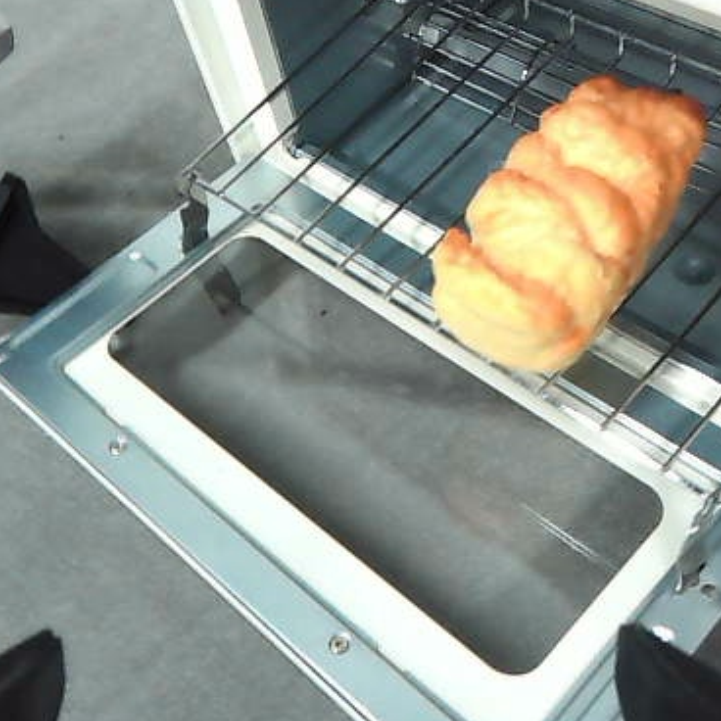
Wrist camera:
To point the jaws dead-on at the bread, how much should they move horizontally and vertically in the tool frame?

right: 6.8 cm, up: 3.7 cm

If the end effector travels 8 cm straight along where it's pointed, does it stop short of the bread? Write 1 for yes and 0 for no.

1

Where's the oven relative to the claw, left or right?

right

Tell me the distance from the viewpoint to the oven.

36.3 cm

